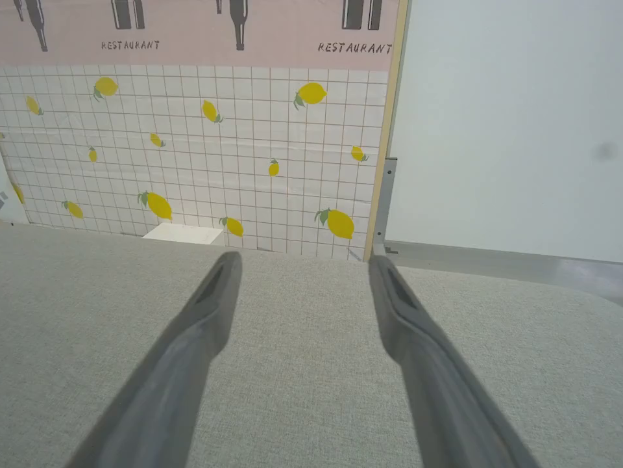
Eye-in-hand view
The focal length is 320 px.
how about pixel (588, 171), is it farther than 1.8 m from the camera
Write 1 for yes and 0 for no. 0
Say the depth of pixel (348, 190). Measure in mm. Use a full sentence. In this image, the depth of pixel (348, 190) is roughly 900 mm.
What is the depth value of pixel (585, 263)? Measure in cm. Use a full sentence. The camera sees pixel (585, 263) at a depth of 106.2 cm.
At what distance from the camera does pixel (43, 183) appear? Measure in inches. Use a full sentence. From the lens, pixel (43, 183) is about 40.8 in away.
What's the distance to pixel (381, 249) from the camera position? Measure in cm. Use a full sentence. Measured from the camera, pixel (381, 249) is 107.6 cm away.
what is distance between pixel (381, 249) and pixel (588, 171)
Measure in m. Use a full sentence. The real-world distance between pixel (381, 249) and pixel (588, 171) is approximately 0.623 m.
